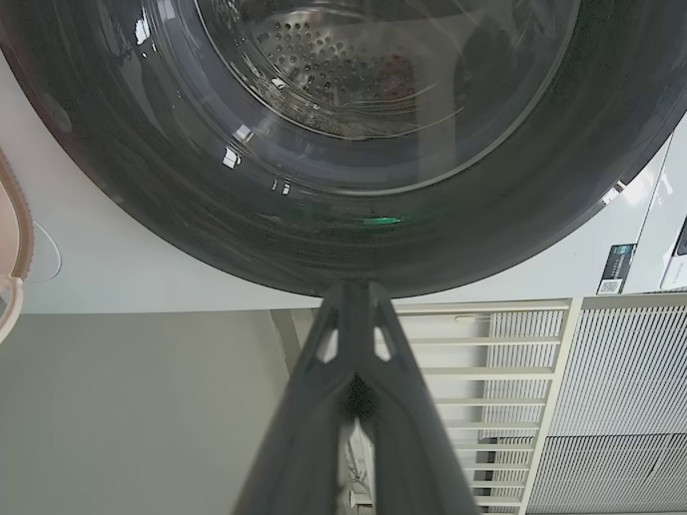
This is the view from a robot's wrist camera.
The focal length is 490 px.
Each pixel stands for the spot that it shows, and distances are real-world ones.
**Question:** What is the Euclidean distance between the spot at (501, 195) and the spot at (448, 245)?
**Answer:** roughly 6.1 cm

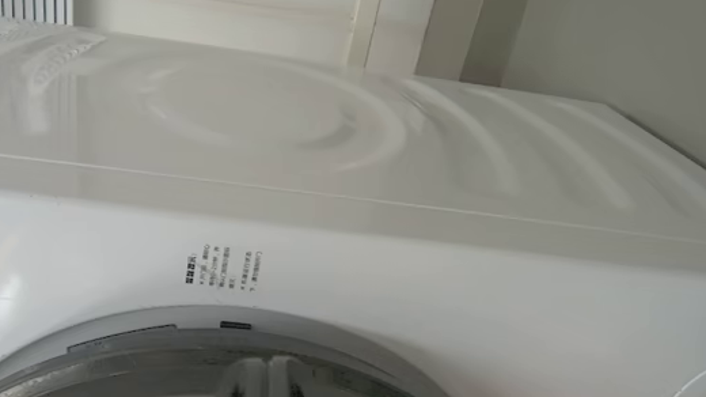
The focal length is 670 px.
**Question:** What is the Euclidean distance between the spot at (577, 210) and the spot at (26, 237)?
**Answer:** roughly 38.5 cm

